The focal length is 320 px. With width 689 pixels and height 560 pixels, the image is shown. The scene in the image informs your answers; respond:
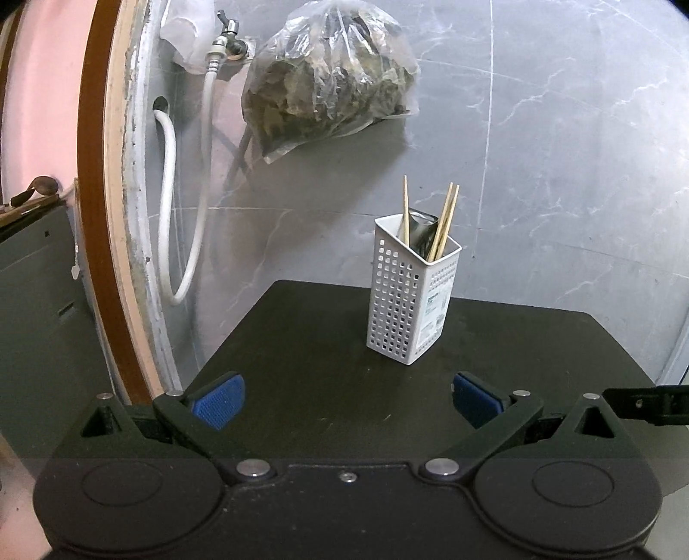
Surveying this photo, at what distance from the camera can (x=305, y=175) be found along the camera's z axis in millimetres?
560

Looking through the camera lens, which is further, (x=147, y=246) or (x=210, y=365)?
(x=147, y=246)

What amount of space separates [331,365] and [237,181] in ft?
1.34

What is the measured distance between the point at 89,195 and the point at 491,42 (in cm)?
82.6

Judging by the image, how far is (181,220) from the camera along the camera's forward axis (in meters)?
0.62

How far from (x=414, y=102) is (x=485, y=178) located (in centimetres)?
18.8

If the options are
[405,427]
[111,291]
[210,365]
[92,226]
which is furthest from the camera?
[111,291]

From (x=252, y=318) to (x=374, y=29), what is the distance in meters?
0.48

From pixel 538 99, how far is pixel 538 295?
0.39m

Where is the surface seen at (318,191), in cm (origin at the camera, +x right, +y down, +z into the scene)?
(-5.4, -18.6, 56.9)

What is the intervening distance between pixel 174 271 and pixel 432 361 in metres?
0.57

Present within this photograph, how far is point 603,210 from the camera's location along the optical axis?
48.8cm

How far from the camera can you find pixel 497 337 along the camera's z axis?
47.9 cm

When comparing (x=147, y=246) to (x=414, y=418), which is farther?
(x=147, y=246)

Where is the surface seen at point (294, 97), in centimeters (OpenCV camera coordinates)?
(-7.1, -25.7, 36.3)

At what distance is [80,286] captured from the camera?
0.66m

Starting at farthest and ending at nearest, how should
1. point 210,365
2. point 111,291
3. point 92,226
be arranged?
point 111,291
point 92,226
point 210,365

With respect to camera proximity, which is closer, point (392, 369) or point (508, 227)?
point (392, 369)

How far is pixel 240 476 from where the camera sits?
0.05 m

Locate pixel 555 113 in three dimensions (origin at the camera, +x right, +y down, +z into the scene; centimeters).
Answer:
(38.6, -33.5, 43.7)

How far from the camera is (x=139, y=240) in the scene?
1.752ft

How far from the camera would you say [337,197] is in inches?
22.43

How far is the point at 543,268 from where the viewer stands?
0.56m
